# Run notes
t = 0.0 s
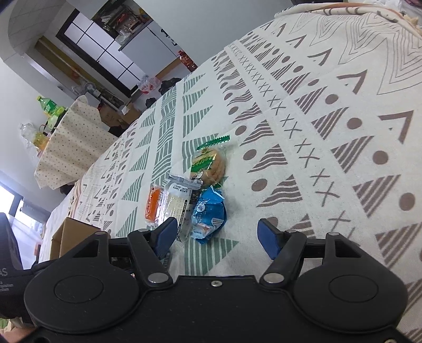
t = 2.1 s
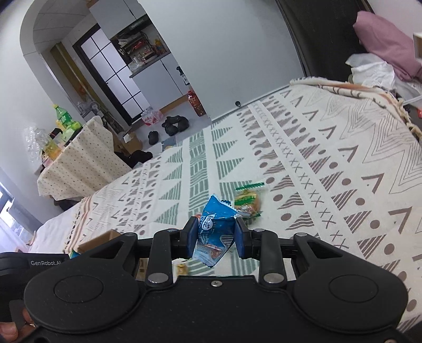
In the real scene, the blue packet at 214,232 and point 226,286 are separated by 72 mm, point to point.
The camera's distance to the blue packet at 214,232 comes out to 126 mm.
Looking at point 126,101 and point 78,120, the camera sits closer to point 78,120.
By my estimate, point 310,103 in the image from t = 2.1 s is 461 mm from the camera.
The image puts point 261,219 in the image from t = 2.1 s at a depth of 320 mm.
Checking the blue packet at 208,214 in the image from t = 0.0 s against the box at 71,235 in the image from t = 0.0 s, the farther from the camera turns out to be the box.
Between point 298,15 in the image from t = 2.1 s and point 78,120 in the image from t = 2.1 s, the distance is 1933 mm.
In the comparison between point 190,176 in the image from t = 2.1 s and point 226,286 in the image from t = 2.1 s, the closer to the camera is point 226,286 in the image from t = 2.1 s.
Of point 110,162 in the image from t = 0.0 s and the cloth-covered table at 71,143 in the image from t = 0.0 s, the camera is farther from the cloth-covered table at 71,143 in the image from t = 0.0 s.
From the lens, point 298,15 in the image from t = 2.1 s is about 434 mm away.
